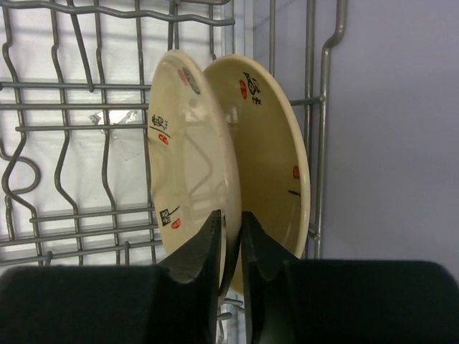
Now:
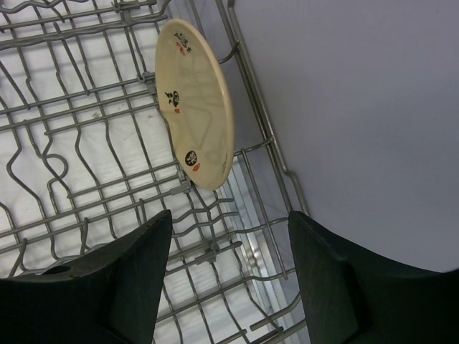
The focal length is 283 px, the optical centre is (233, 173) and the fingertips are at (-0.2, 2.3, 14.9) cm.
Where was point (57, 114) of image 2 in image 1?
[42, 106]
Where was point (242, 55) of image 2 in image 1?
[318, 116]
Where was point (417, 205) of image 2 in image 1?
out of view
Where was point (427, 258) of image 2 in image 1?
out of view
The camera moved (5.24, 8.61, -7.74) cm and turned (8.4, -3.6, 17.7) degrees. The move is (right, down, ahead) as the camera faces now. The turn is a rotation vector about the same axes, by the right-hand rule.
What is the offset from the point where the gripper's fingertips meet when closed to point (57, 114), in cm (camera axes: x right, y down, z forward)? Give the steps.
Match in image 1: (42, 106)
Lens distortion: small
Without the rotation = (42, 106) rotated by (-8.4, 3.6, -17.7) degrees = (64, 205)
Parallax in y = 205 - 114 = 91 px
Pixels from centre = 205 - 173 = 32 px
Depth = (focal length * move down - pixels from centre * move ahead) / parallax = (283 * 8.61 - 32 * (-7.74)) / 91 = (2436.63 - (-247.68)) / 91 = 2684.31 / 91 = 29.5 cm
Right of the camera: about -18.5 cm
Down from the camera: about -6.3 cm
Offset = (right, down, depth) - fingertips = (-18.5, -6.3, 29.5) - (-0.2, 2.3, 14.9) = (-18.3, -8.6, 14.6) cm
Would closing now pinch that exact spot? no
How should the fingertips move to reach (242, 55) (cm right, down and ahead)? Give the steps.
Match in image 1: (318, 116)
Lens distortion: small
Without the rotation = (318, 116) rotated by (-8.4, 3.6, -17.7) degrees = (320, 131)
Parallax in x = 320 - 242 = 78 px
Pixels from centre = 320 - 233 = 87 px
Depth = (focal length * move right - pixels from centre * move ahead) / parallax = (283 * 5.24 - 87 * (-7.74)) / 78 = (1482.92 - (-673.38)) / 78 = 2156.3 / 78 = 27.6 cm
Right of the camera: about 1.0 cm
Down from the camera: about -11.6 cm
Offset = (right, down, depth) - fingertips = (1.0, -11.6, 27.6) - (-0.2, 2.3, 14.9) = (1.2, -13.9, 12.7) cm
Would closing now pinch that exact spot? no
